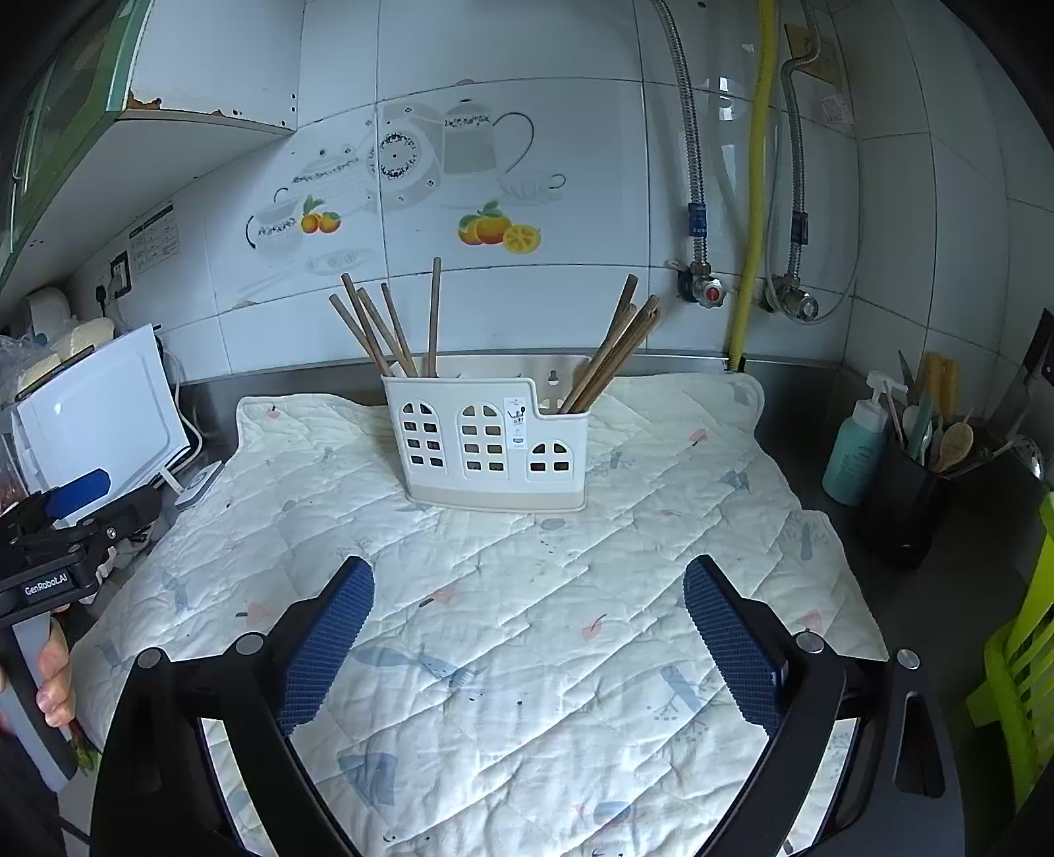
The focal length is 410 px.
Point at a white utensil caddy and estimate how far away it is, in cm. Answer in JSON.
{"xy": [481, 432], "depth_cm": 36.9}
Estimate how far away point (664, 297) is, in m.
0.47
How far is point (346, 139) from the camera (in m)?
0.37
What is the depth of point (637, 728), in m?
0.21
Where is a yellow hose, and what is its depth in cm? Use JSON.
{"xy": [759, 230], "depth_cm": 37.3}
